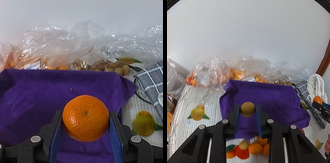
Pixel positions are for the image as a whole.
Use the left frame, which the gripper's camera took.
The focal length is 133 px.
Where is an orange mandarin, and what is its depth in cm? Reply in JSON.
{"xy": [85, 120], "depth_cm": 9.9}
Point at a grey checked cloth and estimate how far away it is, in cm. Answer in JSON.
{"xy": [154, 80], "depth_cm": 28.2}
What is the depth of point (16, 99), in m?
0.309
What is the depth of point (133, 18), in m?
0.345
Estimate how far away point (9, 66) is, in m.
0.368
